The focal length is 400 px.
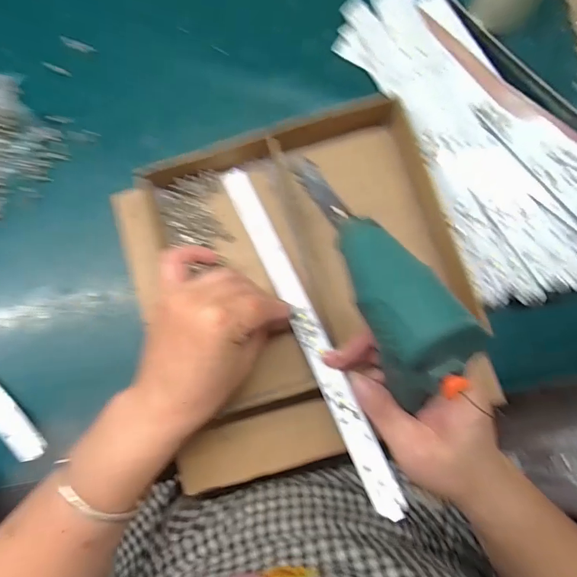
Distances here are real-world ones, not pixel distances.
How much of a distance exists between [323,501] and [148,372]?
0.637 feet

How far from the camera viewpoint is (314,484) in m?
0.359

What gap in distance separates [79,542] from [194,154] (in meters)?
0.285

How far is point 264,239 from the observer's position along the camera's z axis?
0.338 metres

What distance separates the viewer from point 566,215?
1.012 ft

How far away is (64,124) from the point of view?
38.0 cm

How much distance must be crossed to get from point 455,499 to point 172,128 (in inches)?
14.74

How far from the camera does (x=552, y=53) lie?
0.365 m

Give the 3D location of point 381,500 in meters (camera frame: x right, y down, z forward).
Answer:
(0.055, 0.126, 0.239)

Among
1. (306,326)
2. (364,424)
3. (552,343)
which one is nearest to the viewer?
(364,424)

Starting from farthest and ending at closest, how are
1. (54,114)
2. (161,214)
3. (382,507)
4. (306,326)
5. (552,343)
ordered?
(552,343), (54,114), (161,214), (306,326), (382,507)

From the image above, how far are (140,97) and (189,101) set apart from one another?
46mm

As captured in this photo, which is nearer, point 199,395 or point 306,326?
point 199,395

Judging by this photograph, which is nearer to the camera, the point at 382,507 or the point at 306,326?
the point at 382,507

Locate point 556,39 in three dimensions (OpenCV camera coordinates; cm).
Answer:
(24.2, -22.5, 36.5)

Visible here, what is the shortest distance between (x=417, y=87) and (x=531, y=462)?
2.101ft

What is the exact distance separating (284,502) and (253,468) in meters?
0.058

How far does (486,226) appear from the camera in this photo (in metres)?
0.323

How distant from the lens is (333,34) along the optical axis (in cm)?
37.7

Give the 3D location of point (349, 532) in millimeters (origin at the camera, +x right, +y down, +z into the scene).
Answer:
(50, 200, 332)

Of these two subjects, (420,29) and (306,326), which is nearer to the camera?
(306,326)

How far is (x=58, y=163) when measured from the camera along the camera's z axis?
377 millimetres

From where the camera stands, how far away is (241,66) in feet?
1.244
